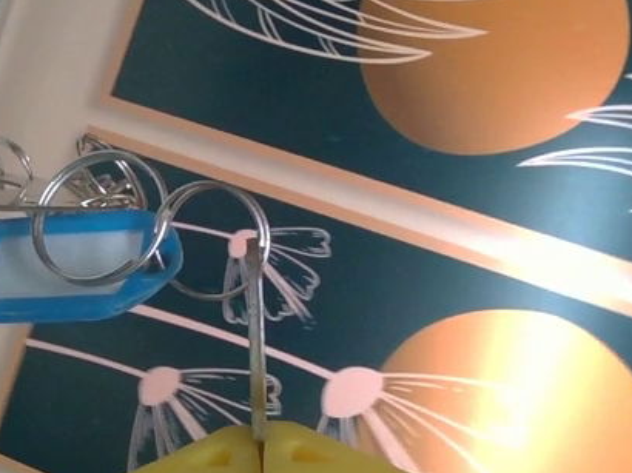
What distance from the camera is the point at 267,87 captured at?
55.1 cm

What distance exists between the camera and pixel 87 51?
555 millimetres

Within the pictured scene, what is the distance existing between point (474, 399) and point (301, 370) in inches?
5.82

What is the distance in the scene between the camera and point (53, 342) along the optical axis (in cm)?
54.3

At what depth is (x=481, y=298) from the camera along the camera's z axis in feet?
1.761

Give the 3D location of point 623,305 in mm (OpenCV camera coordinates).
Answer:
(253, 58, 533)

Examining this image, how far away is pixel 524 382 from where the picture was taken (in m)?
0.533

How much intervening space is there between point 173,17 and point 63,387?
0.359m

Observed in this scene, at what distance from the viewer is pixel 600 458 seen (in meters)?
0.529

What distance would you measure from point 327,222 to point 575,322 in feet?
0.732

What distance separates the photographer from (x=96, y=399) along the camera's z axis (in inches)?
21.25

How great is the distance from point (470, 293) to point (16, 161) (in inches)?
17.04

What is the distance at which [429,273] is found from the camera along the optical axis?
1.768 ft

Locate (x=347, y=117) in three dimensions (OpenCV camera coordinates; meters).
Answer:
(0.027, -0.105, 0.548)
